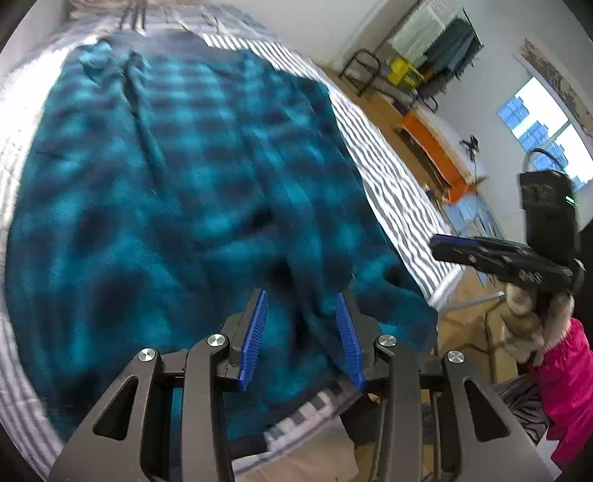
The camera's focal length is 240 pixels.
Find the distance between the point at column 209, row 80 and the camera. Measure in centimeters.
28.0 centimeters
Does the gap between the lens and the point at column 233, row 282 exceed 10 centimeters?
yes
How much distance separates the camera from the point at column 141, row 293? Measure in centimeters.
11.4 centimeters
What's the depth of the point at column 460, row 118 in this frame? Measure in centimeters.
237.4 centimeters
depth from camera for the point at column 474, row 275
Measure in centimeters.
123.0 centimeters
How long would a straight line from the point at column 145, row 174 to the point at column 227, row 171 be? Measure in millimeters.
85 millimeters
